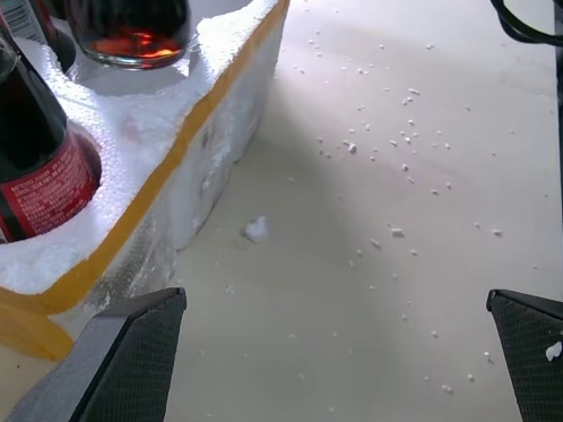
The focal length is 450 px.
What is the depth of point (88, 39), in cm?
18.8
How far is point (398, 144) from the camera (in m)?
0.35
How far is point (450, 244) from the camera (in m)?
0.30
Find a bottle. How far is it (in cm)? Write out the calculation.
Pixel: (143, 33)
Opposite edges: (74, 32), (190, 32)
Size in pixels = 190 - 74 = 116 px
Real size ≈ 5.0 cm
Distance from the camera = focal length × real size / size in pixels = 450 × 5.0 / 116 = 19.4 cm
